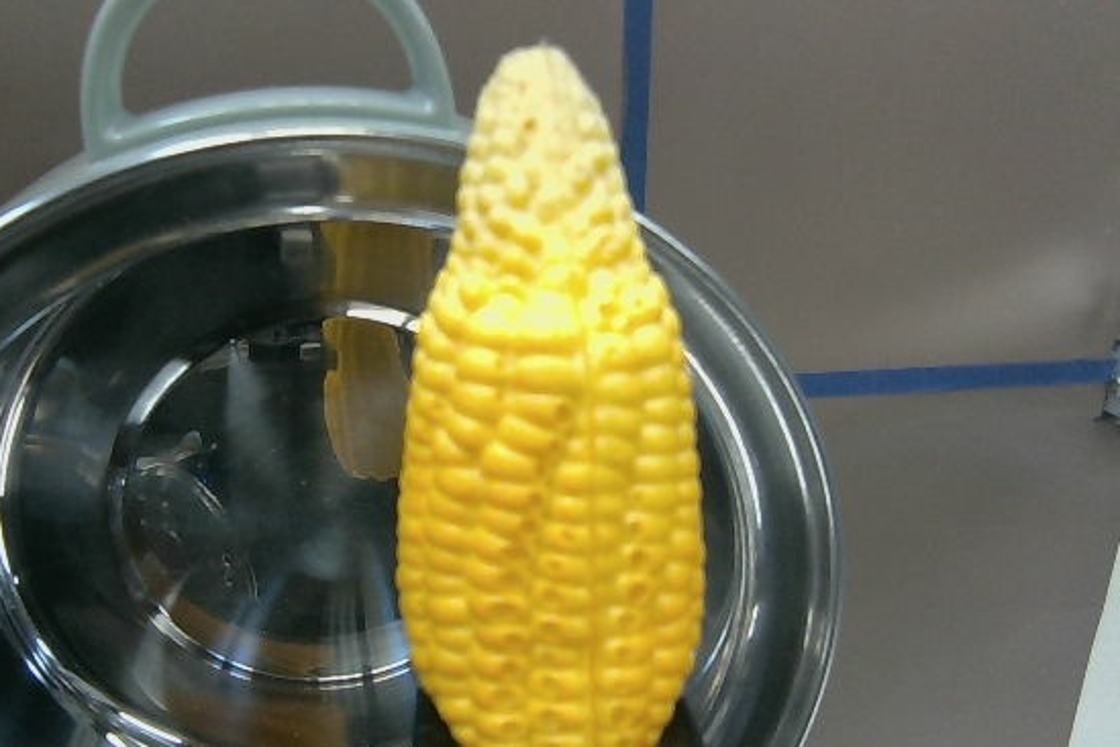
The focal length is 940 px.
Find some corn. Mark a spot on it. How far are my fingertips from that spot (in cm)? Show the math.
Where the fingertips would meet: pixel (545, 742), depth ≈ 16.0 cm
Corn: pixel (549, 523), depth ≈ 12.2 cm
Forward = object depth − fingertip depth = 12.2 − 16.0 = -3.8 cm
Right of the fingertips ≈ -0.2 cm
Down from the fingertips ≈ -4.2 cm
Distance = √(forward² + right² + down²) = √((-3.8)² + (-0.2)² + (-4.2)²) = 5.7 cm
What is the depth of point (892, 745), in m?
0.43
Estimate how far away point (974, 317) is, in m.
0.37
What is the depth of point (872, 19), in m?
0.33
